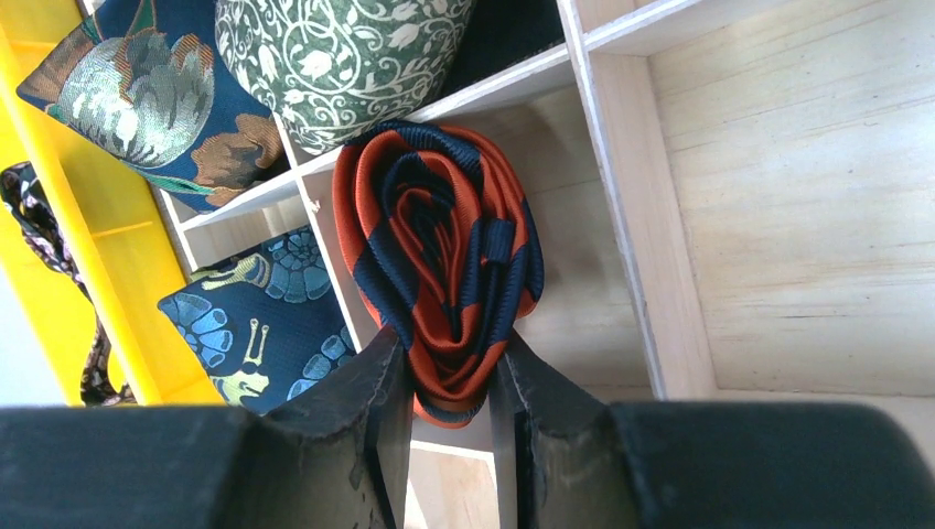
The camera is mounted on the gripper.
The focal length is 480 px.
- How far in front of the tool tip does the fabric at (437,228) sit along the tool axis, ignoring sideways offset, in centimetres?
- 0.8cm
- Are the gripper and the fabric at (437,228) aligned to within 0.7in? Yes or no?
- No
